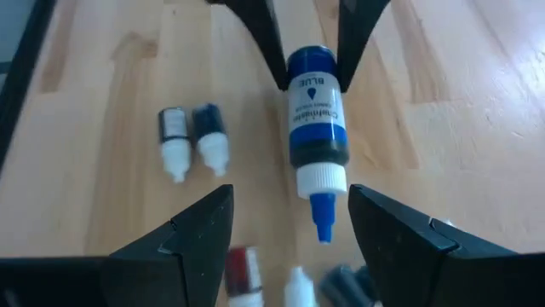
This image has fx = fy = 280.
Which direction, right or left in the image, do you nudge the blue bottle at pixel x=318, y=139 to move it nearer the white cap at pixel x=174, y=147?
left
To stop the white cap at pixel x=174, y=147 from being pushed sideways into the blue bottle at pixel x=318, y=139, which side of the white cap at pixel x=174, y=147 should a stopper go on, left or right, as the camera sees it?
right
